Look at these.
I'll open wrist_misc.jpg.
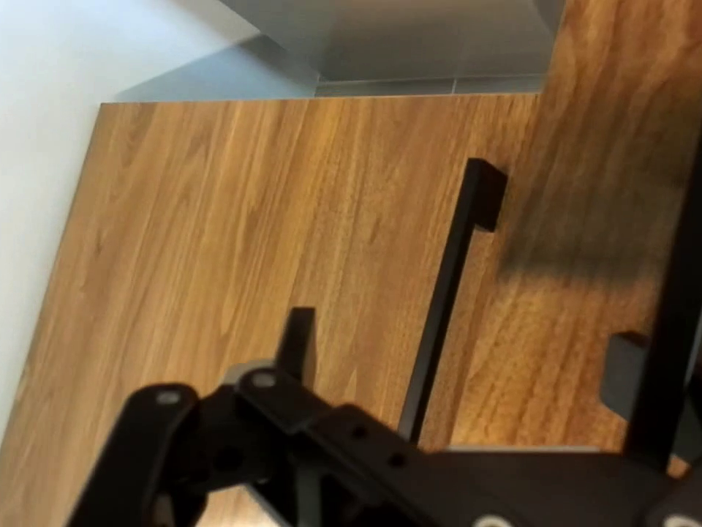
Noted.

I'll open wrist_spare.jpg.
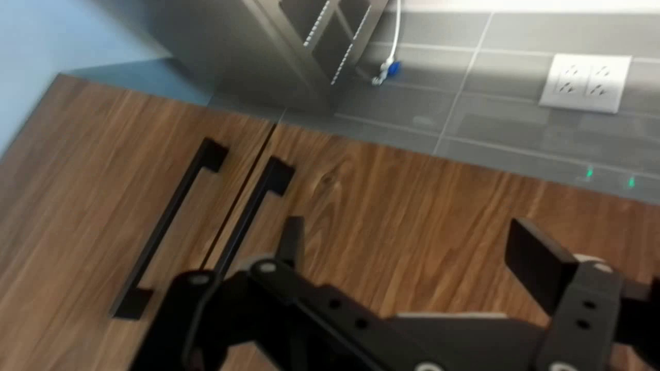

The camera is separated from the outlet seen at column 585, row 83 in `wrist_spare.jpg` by 65.8 centimetres.
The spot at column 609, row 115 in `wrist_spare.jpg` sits 62.1 centimetres from the camera.
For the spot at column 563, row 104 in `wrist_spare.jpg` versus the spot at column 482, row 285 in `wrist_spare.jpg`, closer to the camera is the spot at column 482, row 285 in `wrist_spare.jpg`.
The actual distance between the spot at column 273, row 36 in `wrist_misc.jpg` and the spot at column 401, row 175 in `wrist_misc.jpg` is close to 48.2 centimetres.
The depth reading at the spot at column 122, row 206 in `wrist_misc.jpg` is 57.8 centimetres.
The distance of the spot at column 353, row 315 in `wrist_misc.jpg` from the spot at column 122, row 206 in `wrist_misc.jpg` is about 34.8 centimetres.
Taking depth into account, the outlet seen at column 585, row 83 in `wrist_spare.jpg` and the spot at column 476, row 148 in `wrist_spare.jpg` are 21.0 centimetres apart.
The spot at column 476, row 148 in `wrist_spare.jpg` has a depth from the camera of 69.8 centimetres.
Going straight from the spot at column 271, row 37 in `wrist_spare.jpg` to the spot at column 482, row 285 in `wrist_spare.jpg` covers 49.6 centimetres.
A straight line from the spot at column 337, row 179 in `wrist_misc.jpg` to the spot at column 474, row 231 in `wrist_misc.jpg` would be 11.9 centimetres long.
